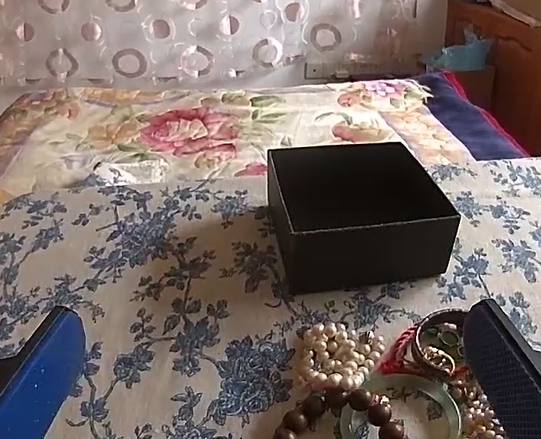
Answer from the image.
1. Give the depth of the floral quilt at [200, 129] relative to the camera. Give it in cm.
roughly 126.6 cm
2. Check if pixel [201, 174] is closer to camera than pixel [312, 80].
yep
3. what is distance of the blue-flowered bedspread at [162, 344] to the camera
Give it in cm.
roughly 30.7 cm
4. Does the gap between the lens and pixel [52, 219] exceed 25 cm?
yep
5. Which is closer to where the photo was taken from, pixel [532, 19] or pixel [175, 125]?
pixel [175, 125]
